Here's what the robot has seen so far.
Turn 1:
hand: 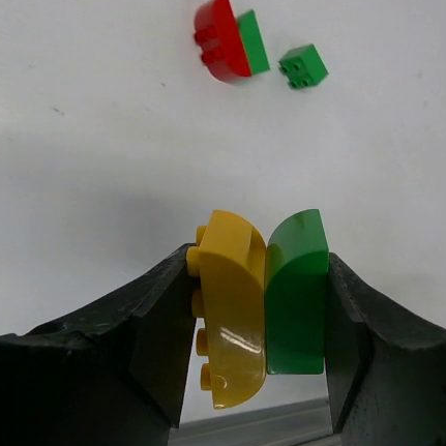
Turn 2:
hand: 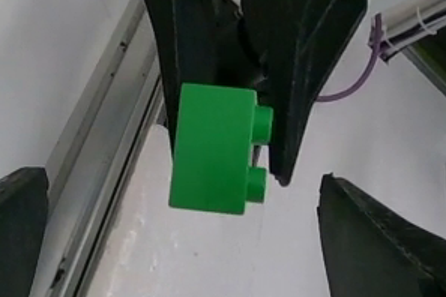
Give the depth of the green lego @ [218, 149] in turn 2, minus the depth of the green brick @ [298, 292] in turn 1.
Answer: 25 mm
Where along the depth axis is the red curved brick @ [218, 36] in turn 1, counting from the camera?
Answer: 299 mm
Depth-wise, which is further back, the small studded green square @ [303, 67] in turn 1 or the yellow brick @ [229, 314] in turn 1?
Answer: the small studded green square
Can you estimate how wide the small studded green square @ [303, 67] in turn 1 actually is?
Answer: 35 mm
